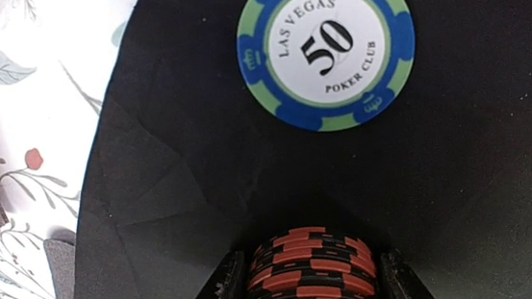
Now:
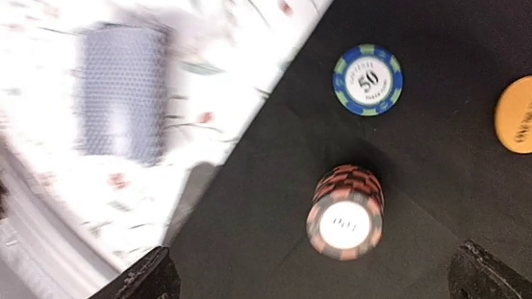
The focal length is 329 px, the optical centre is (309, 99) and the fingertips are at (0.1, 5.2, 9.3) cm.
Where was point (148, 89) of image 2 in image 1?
out of view
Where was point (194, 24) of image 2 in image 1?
out of view
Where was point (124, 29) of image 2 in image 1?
out of view
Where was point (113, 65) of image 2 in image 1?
out of view
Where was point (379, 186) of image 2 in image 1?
[376, 283]
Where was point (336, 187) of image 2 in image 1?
out of view
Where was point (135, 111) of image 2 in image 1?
out of view
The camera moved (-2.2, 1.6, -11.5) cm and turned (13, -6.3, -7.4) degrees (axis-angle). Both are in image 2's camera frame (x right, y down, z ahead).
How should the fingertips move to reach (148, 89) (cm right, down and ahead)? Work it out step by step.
Same point in image 1: out of view, so can't triangulate
Depth: about 17.7 cm
Right of the camera: about -9.4 cm
Down from the camera: about -0.5 cm
From the fingertips = (right, down, depth) - fingertips = (-9.4, -0.5, 17.7) - (0.1, 5.2, 9.3) = (-9.5, -5.7, 8.4) cm
Would closing now pinch that exact spot? no
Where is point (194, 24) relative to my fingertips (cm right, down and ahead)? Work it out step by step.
Same point in image 1: out of view, so can't triangulate
Depth: about 19.8 cm
Right of the camera: about -7.3 cm
Down from the camera: about -4.8 cm
From the fingertips = (right, down, depth) - fingertips = (-7.3, -4.8, 19.8) - (0.1, 5.2, 9.3) = (-7.4, -10.0, 10.5) cm
Would closing now pinch that exact spot? no
